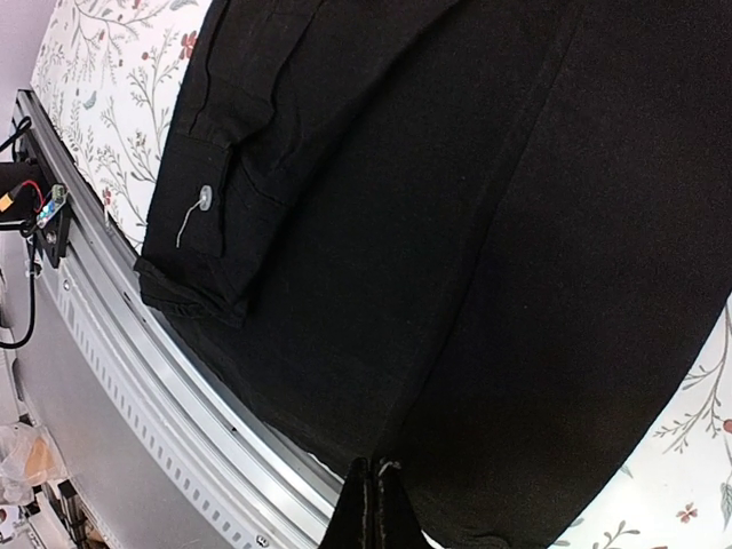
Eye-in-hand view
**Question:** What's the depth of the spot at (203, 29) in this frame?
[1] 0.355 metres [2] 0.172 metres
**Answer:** 2

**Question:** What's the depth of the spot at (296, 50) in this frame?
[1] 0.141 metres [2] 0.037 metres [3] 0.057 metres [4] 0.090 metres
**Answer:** 1

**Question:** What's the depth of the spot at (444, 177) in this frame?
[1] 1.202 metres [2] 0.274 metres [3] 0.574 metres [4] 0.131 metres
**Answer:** 4

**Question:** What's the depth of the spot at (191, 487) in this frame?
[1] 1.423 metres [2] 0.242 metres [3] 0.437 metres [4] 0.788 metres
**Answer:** 2

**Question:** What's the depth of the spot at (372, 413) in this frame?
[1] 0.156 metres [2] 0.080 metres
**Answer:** 1

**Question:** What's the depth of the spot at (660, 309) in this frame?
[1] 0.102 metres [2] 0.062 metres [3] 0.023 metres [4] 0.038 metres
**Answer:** 1

